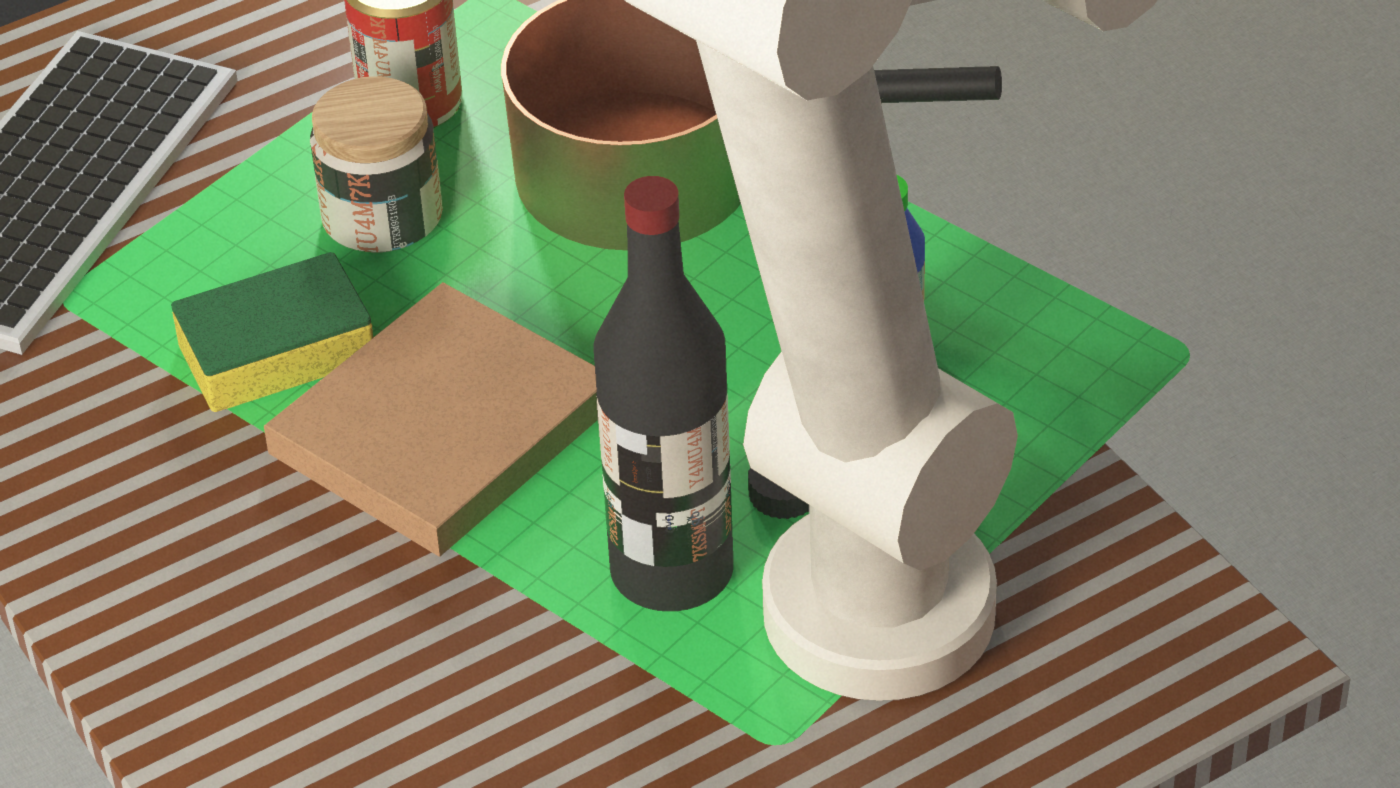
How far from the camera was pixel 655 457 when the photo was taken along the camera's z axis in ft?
6.433

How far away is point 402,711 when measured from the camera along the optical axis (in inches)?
78.91

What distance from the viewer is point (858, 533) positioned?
1919mm

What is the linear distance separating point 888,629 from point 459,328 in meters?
0.383

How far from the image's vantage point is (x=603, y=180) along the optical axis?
2.244 meters

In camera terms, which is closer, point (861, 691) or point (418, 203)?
point (861, 691)

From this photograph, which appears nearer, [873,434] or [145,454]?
[873,434]

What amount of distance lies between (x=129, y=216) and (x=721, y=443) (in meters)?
0.549

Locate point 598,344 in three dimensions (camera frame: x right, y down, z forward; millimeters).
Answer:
(-58, -28, 1943)

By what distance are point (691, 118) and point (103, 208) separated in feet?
1.346

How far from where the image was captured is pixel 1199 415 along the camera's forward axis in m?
3.394

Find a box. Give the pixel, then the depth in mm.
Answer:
(438,418), 2141 mm

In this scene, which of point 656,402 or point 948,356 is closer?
point 656,402

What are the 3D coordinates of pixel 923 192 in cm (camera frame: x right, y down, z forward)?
(24.0, -21.6, 364.8)

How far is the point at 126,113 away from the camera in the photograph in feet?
7.822

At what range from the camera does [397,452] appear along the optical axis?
83.48 inches

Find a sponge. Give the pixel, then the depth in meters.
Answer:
[271,330], 2.186 meters

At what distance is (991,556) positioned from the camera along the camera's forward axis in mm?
2078

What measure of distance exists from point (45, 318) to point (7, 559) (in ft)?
0.693
